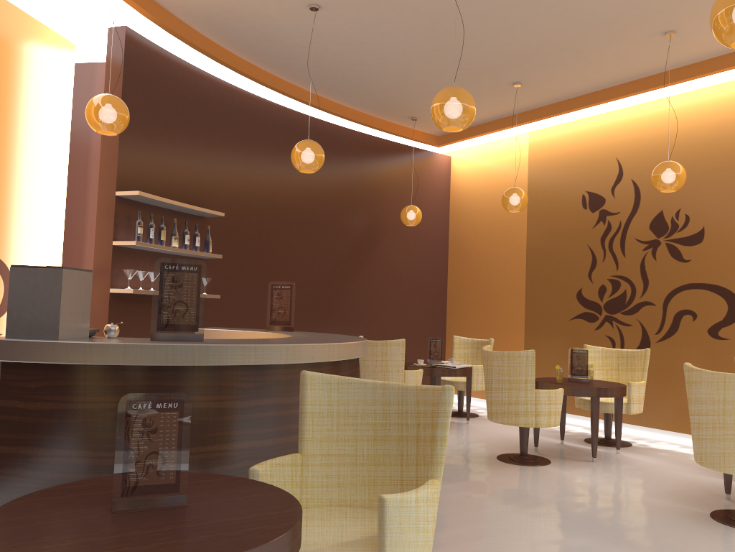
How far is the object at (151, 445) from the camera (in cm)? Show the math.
Opposite edges: (153, 393), (147, 510)
True span ≈ 34.6 cm
Apparent span = sqrt((153 - 147)^2 + (510 - 393)^2) = 117 px
Focal length ≈ 640 px
Depth = focal length * true span / apparent span = 640 * 34.6 / 117 = 189.3 cm
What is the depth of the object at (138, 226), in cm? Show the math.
Opposite edges: (140, 211), (137, 242)
True span ≈ 27.9 cm
Apparent span = sqrt((140 - 137)^2 + (242 - 211)^2) = 31 px
Depth = focal length * true span / apparent span = 640 * 27.9 / 31 = 576.0 cm
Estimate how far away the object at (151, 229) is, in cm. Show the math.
Opposite edges: (152, 214), (150, 243)
True span ≈ 27.5 cm
Apparent span = sqrt((152 - 150)^2 + (243 - 214)^2) = 29 px
Depth = focal length * true span / apparent span = 640 * 27.5 / 29 = 606.9 cm
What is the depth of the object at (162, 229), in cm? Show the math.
Opposite edges: (162, 216), (161, 245)
True span ≈ 27.8 cm
Apparent span = sqrt((162 - 161)^2 + (245 - 216)^2) = 29 px
Depth = focal length * true span / apparent span = 640 * 27.8 / 29 = 613.5 cm
